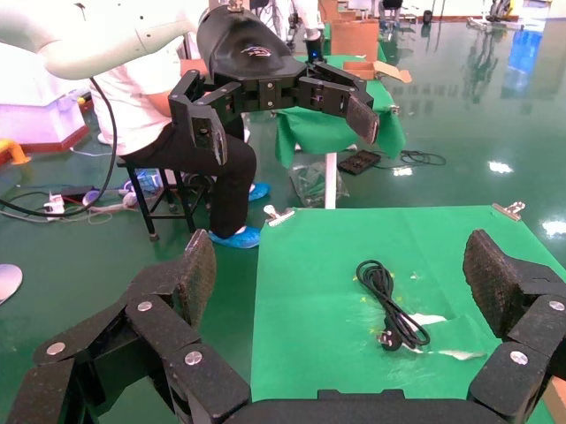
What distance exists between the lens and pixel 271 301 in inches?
25.66

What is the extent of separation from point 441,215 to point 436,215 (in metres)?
0.012

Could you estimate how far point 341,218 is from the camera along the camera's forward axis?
844mm

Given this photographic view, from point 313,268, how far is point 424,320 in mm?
215

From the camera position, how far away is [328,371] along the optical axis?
1.762ft

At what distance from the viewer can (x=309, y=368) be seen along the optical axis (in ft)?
1.780

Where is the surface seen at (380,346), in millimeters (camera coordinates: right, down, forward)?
(146, 202, 564)

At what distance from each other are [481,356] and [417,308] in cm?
11.7

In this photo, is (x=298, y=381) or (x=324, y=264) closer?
(x=298, y=381)

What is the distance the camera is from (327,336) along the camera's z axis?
586mm

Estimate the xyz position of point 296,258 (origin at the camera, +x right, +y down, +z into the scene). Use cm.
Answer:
(2.8, 8.9, 74.2)

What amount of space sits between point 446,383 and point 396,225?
14.54 inches

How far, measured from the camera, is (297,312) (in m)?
0.630

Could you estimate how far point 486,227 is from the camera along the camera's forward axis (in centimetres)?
79.0

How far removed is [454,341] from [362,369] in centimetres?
15.2

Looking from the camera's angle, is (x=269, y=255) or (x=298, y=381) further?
(x=269, y=255)

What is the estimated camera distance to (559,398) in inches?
17.63

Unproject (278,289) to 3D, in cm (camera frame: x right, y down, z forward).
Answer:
(-0.7, 13.5, 67.5)

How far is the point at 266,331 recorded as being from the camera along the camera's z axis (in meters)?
0.599

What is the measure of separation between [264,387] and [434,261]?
392 millimetres
